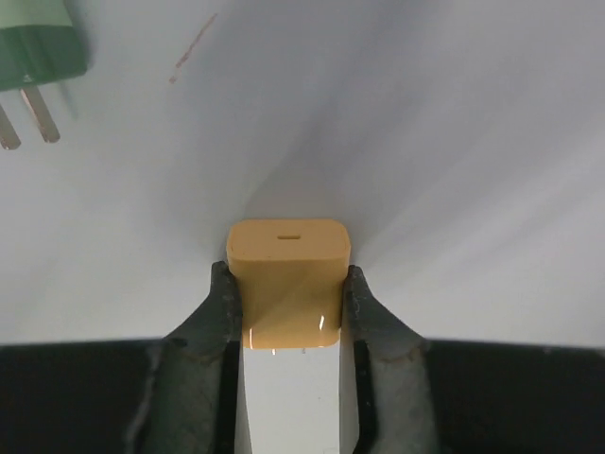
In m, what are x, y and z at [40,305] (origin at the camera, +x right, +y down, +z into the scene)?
(-0.114, 0.033, 0.157)

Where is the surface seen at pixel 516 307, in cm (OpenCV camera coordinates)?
(10.0, 3.7, 17.3)

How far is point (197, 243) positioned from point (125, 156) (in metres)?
0.041

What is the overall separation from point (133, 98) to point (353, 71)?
2.81 inches

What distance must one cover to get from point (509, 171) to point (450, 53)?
5.1 centimetres

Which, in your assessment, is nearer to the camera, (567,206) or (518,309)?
(567,206)

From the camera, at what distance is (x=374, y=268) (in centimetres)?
15.7

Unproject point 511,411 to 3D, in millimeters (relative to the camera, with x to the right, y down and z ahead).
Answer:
(21, 18, 37)

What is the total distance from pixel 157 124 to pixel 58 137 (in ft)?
0.096

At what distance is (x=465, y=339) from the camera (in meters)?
0.076

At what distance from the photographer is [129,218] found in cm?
13.9

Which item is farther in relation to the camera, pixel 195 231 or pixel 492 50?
pixel 195 231

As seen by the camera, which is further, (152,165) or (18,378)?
(152,165)

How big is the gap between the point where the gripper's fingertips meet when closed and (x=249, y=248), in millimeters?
31

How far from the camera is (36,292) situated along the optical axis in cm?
15.4

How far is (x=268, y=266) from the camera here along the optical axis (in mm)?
123

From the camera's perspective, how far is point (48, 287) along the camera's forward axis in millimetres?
153

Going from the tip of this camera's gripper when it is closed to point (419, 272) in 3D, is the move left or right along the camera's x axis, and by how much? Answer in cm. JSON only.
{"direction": "right", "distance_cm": 5.1}

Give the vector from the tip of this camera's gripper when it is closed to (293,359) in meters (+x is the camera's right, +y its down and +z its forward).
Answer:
(-0.004, 0.046, 0.032)

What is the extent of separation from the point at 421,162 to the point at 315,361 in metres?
0.109

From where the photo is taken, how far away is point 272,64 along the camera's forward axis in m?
0.116

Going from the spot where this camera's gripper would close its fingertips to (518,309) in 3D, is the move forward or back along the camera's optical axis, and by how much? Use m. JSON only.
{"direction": "forward", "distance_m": 0.024}

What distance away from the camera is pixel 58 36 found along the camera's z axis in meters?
0.099

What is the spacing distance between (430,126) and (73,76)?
4.50 inches

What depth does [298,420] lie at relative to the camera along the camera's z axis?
20.6 centimetres

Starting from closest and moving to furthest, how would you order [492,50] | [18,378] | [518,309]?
[18,378], [492,50], [518,309]

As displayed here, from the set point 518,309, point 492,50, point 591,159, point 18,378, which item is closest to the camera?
point 18,378
